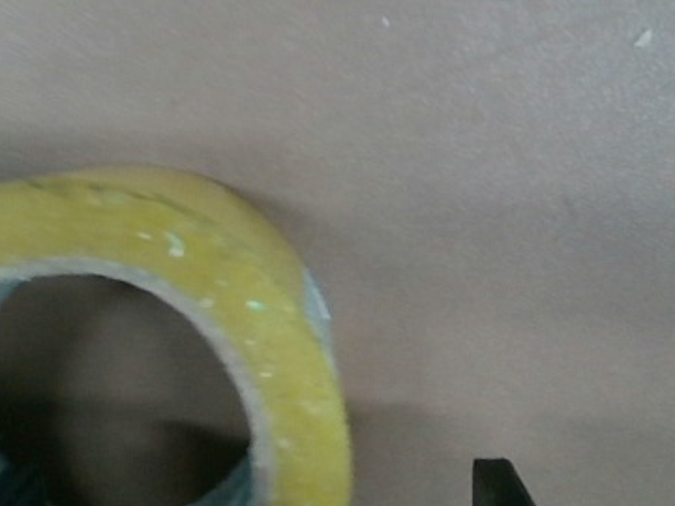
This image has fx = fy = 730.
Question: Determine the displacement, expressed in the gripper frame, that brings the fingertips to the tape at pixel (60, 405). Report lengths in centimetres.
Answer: Left: 4.8cm / up: 1.2cm / forward: 1.1cm.

